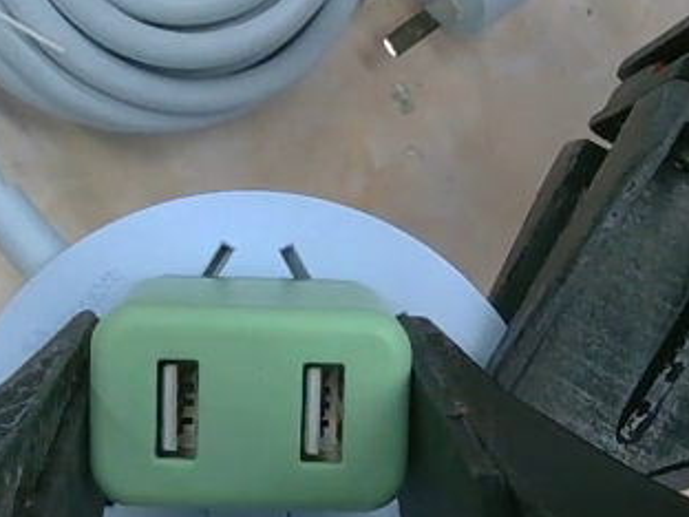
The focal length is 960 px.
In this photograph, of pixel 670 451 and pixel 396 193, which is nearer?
pixel 670 451

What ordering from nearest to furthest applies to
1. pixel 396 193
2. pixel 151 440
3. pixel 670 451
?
pixel 151 440 < pixel 670 451 < pixel 396 193

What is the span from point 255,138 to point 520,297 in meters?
0.08

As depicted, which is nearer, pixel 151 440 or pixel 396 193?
pixel 151 440

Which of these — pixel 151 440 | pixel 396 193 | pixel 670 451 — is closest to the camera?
pixel 151 440

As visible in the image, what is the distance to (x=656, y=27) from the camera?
29.9cm

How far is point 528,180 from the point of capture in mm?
283

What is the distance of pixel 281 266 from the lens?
16.0 centimetres

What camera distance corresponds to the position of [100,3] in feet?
0.57

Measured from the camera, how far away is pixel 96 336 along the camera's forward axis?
0.12 meters

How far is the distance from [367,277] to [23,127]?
0.314ft

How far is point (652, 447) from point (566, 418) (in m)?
0.01

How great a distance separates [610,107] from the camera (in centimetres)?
18.7

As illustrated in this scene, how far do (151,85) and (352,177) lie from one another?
3.10 inches

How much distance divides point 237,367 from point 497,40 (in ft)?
0.59

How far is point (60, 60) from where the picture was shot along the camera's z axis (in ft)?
0.58

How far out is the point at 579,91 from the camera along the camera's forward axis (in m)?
0.29

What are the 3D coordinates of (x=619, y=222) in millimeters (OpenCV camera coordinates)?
(43, -6, 151)

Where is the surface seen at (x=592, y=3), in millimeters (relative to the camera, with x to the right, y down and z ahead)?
(74, -76, 286)

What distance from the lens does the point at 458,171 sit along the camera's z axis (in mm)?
270

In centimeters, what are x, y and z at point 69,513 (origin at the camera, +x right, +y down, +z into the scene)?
(-3.3, 3.0, 11.3)

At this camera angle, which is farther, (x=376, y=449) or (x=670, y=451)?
(x=670, y=451)
